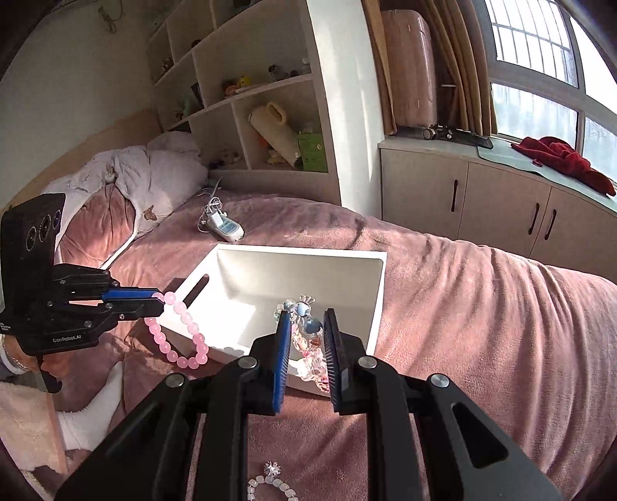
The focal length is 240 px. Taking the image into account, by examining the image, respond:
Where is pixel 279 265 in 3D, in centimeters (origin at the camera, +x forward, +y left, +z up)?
(36.3, 4.5, -1.4)

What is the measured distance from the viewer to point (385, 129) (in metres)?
0.850

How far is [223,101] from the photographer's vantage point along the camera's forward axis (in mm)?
688

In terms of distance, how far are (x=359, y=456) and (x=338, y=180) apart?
638mm

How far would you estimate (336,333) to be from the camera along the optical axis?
0.332 feet

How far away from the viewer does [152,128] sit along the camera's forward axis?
100.2 cm

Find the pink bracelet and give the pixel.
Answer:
(181, 335)

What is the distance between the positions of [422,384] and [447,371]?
0.753 feet

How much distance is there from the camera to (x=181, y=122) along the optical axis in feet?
3.010

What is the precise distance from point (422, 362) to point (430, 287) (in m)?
0.134

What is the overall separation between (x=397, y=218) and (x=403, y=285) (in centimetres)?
69.5

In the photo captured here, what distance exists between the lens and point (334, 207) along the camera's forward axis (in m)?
0.615

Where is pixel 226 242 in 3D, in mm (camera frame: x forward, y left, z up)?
(614, 221, 37)

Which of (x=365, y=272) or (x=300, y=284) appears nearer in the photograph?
(x=365, y=272)

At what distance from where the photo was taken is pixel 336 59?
0.488 metres

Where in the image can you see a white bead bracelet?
(270, 487)

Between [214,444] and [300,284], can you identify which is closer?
[214,444]

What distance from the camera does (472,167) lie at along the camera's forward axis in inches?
25.56

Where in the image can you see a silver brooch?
(272,469)

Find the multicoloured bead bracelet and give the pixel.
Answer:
(306, 339)

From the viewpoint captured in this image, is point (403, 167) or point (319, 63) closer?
point (319, 63)
